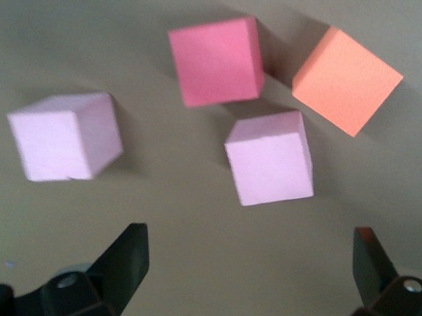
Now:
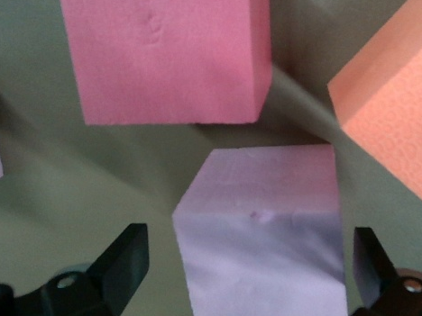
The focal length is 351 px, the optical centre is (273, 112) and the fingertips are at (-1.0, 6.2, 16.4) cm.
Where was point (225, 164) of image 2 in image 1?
[246, 125]
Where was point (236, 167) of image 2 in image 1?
[251, 125]
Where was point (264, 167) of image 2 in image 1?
[265, 123]
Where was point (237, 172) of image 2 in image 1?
[252, 127]
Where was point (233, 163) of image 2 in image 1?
[249, 124]
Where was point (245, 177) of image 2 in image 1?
[256, 128]
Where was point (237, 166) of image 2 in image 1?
[252, 124]
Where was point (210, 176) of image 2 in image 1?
[240, 129]
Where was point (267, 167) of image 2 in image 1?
[266, 123]
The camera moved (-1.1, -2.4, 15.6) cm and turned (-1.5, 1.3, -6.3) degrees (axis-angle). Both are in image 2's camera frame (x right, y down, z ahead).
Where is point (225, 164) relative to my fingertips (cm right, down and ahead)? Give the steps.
Match in image 1: (246, 125)
Lens distortion: small
Corrected for the turn = (246, 125) rotated by (1.5, -1.3, 6.3) degrees = (237, 112)
Shift in y = 112 - 164 = -52 px
Pixels from centre = 112 - 112 = 0 px
Depth = (focal length × move down - pixels from centre × move ahead) / shift = (351 × (-2.4) - 0 × 15.6) / (-52) = (-842.4 - 0) / (-52) = -842.4 / (-52) = 16.2 cm
Right of the camera = (x - centre x) × depth / focal length = (225 - 273) × 16.2 / 351 = -2.2 cm
Down from the camera = (y - centre y) × depth / focal length = (164 - 112) × 16.2 / 351 = 2.4 cm
Offset = (right, down, depth) - fingertips = (-2.2, 2.4, 16.2) - (-1.0, 6.2, 16.4) = (-1.2, -3.8, -0.2) cm
Between the fingers? no
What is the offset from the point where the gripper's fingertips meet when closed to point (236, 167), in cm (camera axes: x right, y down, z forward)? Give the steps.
Match in image 1: (251, 125)
Lens distortion: small
Corrected for the turn = (251, 125) rotated by (1.5, -1.3, 6.3) degrees = (242, 113)
Shift in y = 113 - 167 = -54 px
Pixels from centre = 113 - 112 = 1 px
Depth = (focal length × move down - pixels from centre × move ahead) / shift = (351 × (-2.4) - 1 × 15.6) / (-54) = (-842.4 - 15.6) / (-54) = -858 / (-54) = 15.9 cm
Right of the camera = (x - centre x) × depth / focal length = (236 - 273) × 15.9 / 351 = -1.7 cm
Down from the camera = (y - centre y) × depth / focal length = (167 - 112) × 15.9 / 351 = 2.5 cm
Offset = (right, down, depth) - fingertips = (-1.7, 2.5, 15.9) - (-1.0, 6.2, 16.4) = (-0.7, -3.7, -0.5) cm
Between the fingers? no
